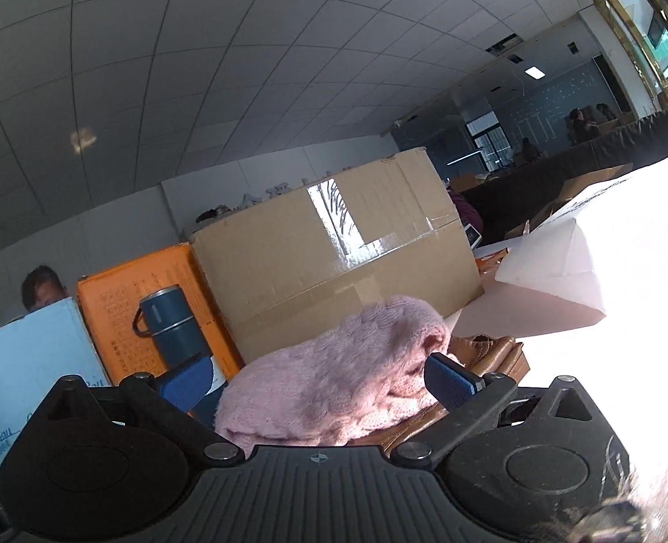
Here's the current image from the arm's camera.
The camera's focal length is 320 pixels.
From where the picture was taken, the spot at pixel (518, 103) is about 495.3 cm away.
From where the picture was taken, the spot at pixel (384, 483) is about 4.8 cm away.
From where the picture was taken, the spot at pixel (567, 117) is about 445.0 cm away.
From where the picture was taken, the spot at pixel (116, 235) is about 337.5 cm away.
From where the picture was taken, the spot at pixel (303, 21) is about 202.5 cm away.
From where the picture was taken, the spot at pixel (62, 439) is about 4.4 cm away.
